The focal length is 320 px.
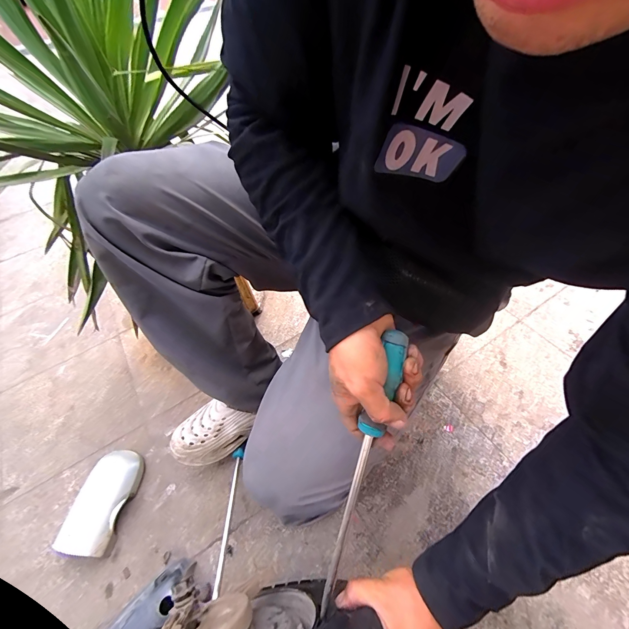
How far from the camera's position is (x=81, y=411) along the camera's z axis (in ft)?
2.47

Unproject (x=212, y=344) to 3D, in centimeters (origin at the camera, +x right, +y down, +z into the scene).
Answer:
(-16.7, 4.8, 51.7)

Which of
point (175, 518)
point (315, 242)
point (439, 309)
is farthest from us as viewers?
point (175, 518)

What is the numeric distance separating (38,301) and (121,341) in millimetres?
345

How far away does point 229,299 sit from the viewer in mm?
473

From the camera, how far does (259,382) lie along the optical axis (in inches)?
23.97

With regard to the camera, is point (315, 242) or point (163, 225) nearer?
point (315, 242)

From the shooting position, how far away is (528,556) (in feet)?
1.00

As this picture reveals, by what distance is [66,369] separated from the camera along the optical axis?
828 millimetres

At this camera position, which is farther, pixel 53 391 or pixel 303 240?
pixel 53 391

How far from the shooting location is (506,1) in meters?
0.08

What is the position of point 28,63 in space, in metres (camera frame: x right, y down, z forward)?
(-0.476, -0.418, 0.528)

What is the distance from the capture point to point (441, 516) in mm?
577

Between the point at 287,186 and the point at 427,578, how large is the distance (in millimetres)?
425

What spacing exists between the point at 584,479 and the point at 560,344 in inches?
23.24

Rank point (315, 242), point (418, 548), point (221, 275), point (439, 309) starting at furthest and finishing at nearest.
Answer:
point (418, 548), point (221, 275), point (439, 309), point (315, 242)

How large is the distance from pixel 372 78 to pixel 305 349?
0.34 metres

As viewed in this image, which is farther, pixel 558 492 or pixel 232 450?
pixel 232 450

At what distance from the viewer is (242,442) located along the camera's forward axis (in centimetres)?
63.8

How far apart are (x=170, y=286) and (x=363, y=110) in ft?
1.08

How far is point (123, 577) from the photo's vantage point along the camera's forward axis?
0.56 metres

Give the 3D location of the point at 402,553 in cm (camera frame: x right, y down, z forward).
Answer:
(15.4, 41.5, 55.2)

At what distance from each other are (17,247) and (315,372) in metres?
1.33
